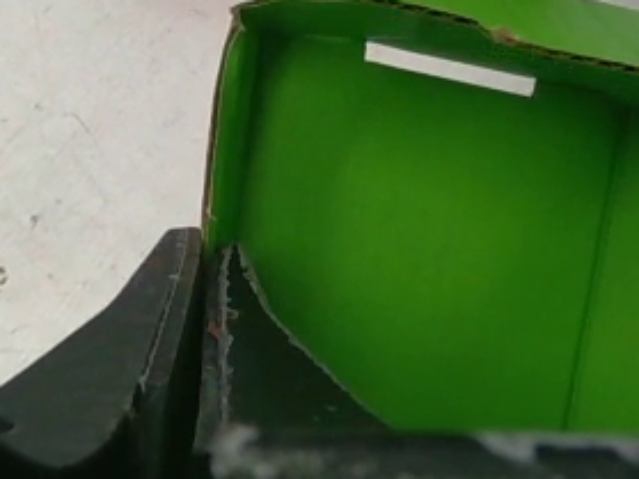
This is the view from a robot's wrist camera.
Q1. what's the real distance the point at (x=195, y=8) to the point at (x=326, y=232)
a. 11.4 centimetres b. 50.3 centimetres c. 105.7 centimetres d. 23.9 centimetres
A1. d

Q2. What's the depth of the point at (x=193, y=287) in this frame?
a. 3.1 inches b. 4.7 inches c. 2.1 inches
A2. b

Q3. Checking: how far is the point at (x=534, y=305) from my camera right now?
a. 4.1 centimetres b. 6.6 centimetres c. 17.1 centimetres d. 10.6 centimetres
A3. c

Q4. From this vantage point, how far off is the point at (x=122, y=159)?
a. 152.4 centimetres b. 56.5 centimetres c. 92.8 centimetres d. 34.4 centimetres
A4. d

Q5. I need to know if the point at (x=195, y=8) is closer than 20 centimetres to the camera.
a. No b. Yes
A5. a

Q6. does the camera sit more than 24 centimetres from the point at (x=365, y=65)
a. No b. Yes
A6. a

